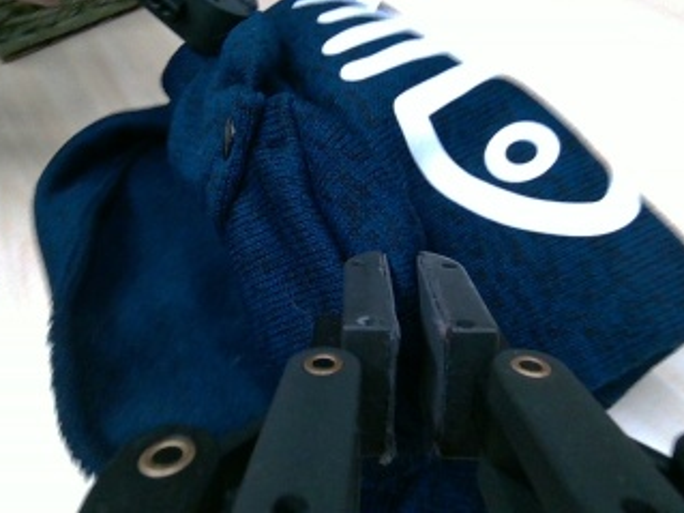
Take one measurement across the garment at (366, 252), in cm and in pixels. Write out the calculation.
True span ≈ 16.6 cm
Edges: (84, 465), (552, 113)
Span in the image = √((552 − 84)² + (465 − 113)²) = 586 px
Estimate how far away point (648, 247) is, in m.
0.102
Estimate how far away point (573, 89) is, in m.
0.224
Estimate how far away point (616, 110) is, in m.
0.215
